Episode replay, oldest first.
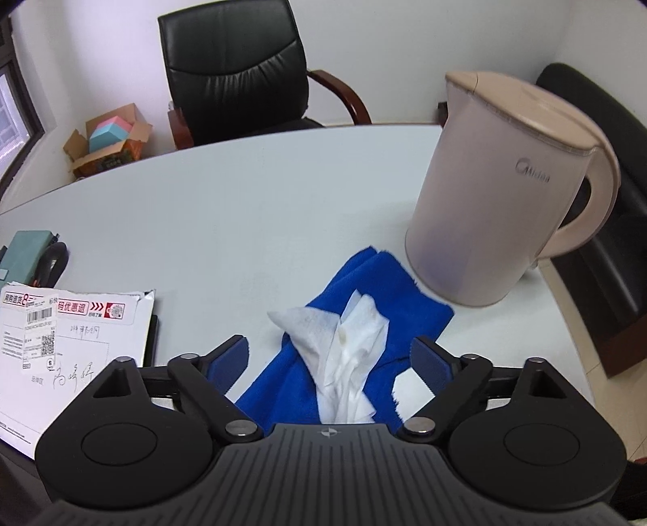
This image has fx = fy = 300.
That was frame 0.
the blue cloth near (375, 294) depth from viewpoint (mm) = 314
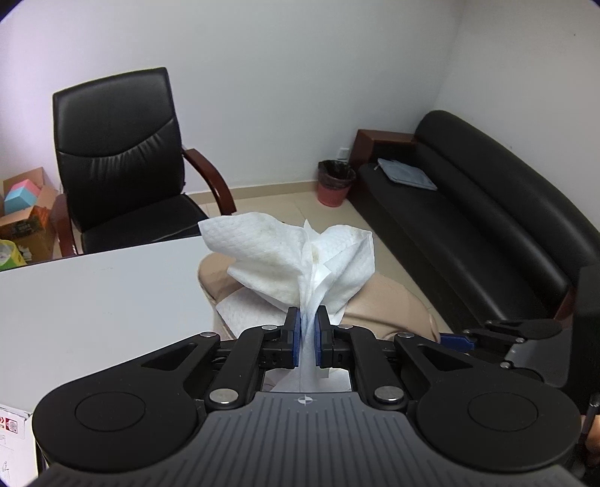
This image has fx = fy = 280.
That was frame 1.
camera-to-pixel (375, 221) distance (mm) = 1805
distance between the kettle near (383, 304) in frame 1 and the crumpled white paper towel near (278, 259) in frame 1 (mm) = 76
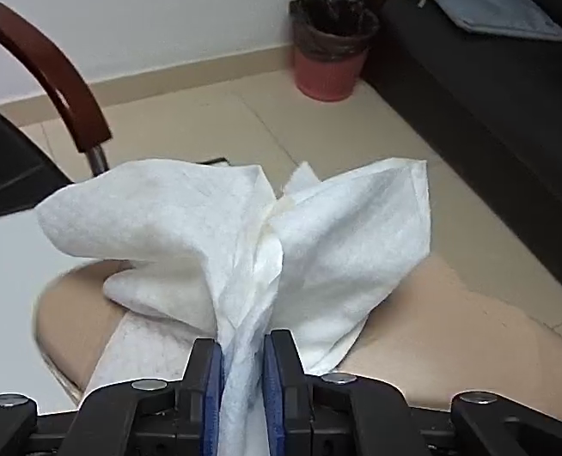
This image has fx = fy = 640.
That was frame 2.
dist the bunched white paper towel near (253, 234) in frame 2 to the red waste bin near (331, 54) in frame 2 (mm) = 1752
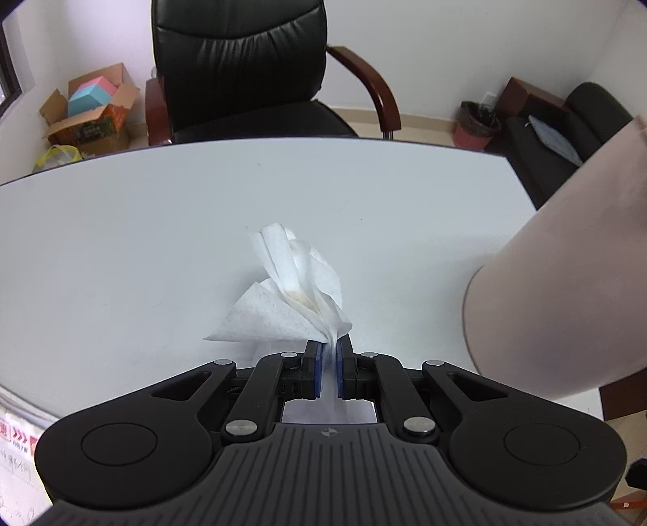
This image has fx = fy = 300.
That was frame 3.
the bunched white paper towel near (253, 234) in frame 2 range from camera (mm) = 160
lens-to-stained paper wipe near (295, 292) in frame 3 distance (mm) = 154
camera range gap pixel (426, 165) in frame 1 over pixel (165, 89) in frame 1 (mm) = 967
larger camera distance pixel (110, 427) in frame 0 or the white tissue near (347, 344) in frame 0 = white tissue near (347, 344) in frame 0
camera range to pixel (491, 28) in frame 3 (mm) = 1050
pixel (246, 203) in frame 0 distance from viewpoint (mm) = 418
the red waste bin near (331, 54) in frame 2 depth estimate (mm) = 1831
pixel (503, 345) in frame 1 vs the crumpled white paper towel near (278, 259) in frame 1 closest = crumpled white paper towel near (278, 259) in frame 1
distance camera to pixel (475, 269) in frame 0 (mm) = 285
